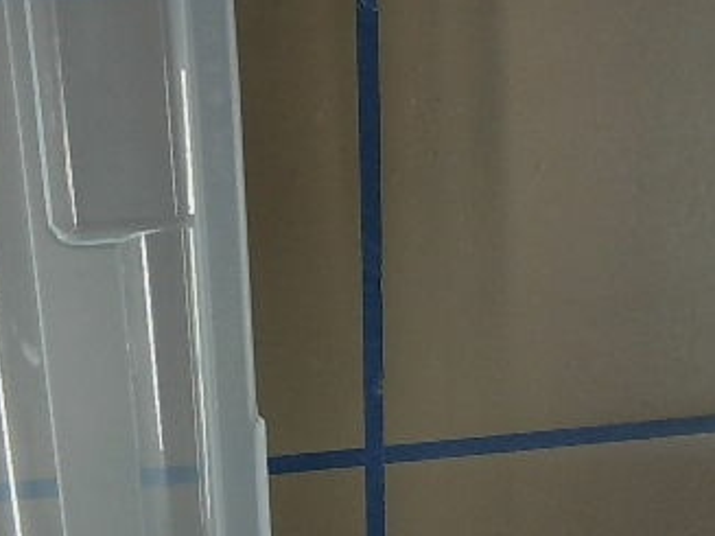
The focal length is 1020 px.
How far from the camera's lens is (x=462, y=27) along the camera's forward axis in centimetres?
46.7

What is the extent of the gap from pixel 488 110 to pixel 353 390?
15.0cm

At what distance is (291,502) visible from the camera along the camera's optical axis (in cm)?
51.8

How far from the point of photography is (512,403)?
526mm

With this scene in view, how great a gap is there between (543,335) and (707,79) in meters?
0.144

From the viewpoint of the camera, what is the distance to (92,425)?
485mm

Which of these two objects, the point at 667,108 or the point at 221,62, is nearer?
the point at 221,62

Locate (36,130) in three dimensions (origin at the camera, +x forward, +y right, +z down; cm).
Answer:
(44.2, -14.3, -6.2)

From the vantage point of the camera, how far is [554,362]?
0.523 meters

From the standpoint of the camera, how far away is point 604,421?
539 millimetres

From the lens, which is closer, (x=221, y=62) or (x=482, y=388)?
(x=221, y=62)

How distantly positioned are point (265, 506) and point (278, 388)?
6.34 inches

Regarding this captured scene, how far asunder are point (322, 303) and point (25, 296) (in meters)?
0.141

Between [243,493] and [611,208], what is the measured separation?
256 mm

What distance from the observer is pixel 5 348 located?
1.529 feet

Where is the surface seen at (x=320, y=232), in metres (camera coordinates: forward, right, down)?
(0.481, -0.018, -0.017)

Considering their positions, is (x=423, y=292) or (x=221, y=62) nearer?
(x=221, y=62)

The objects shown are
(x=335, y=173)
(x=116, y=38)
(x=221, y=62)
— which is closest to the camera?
(x=221, y=62)

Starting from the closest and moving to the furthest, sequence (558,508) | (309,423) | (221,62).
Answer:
(221,62), (309,423), (558,508)

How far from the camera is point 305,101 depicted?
0.462m

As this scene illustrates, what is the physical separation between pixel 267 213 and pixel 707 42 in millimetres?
220

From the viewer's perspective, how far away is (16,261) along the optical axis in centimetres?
45.6

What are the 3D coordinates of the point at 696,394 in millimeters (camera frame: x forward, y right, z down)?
(544, 172, 65)
